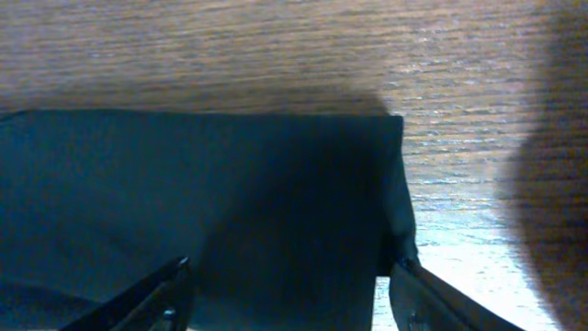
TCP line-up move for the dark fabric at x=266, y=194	Left 0.008 m; up 0.019 m.
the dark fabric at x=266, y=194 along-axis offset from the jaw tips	0.018 m.
